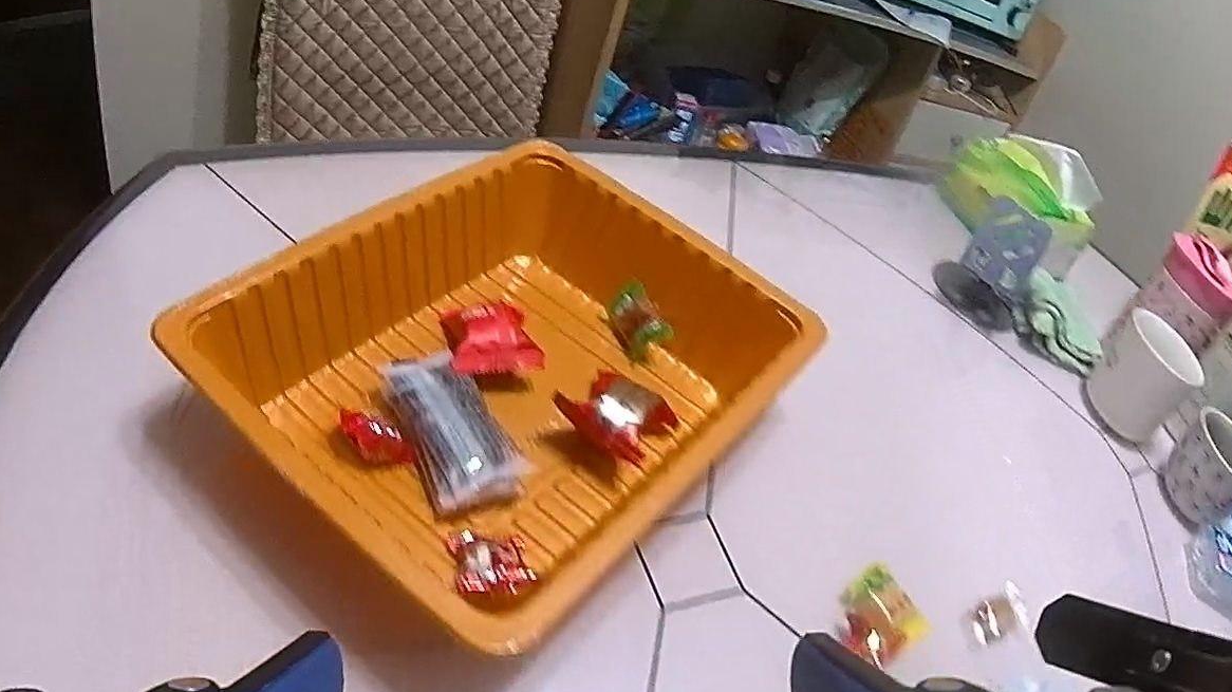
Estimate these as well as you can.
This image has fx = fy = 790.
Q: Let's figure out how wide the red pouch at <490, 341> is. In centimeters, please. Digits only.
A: 4.2
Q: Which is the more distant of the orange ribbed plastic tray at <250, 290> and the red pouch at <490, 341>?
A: red pouch
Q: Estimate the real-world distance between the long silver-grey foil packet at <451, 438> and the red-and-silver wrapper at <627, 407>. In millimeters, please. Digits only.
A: 86
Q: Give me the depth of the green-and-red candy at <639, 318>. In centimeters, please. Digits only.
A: 44.9
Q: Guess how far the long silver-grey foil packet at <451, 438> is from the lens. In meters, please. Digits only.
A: 0.359
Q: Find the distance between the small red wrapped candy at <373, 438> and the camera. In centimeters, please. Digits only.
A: 35.6
